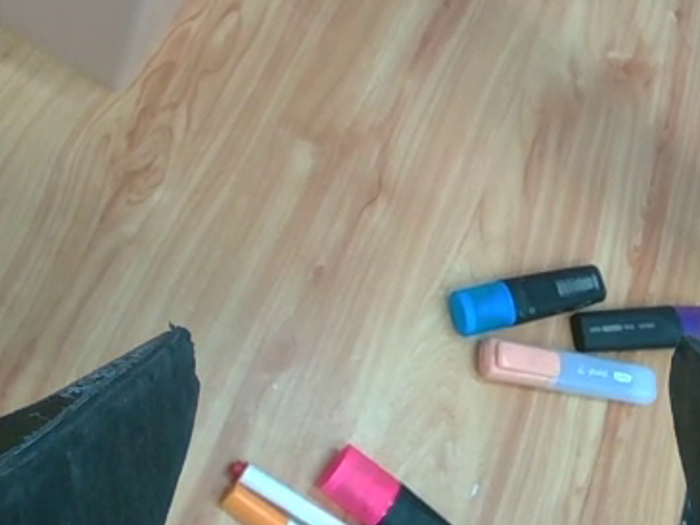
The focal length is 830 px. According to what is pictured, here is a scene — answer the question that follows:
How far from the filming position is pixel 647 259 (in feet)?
1.733

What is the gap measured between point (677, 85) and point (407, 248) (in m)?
0.275

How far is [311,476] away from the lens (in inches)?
16.07

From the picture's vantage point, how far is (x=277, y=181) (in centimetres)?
44.8

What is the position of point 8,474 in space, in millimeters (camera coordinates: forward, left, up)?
(88, 34, -22)

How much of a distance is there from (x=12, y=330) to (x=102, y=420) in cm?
29.3

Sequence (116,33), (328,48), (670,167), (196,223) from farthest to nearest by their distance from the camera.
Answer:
(670,167)
(328,48)
(196,223)
(116,33)

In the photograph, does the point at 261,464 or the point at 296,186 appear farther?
the point at 296,186

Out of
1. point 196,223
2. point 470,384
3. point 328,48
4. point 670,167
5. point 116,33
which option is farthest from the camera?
point 670,167

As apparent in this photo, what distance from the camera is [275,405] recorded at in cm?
41.2

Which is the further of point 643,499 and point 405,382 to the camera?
point 643,499

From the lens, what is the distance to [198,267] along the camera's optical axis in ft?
1.373

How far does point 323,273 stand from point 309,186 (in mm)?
49

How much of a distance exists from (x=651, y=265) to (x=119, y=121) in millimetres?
336

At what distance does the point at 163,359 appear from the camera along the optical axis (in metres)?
0.134

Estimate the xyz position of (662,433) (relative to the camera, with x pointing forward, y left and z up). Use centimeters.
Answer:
(49.3, -19.2, -10.6)

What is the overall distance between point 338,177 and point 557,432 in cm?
19.0

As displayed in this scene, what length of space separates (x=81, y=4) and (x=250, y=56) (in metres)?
0.109

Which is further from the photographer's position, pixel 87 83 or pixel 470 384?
pixel 470 384

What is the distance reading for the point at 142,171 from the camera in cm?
42.3

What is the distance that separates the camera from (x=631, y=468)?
476 millimetres

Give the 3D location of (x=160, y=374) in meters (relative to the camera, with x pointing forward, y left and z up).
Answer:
(0.131, 0.029, -0.017)

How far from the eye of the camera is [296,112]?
1.525 ft
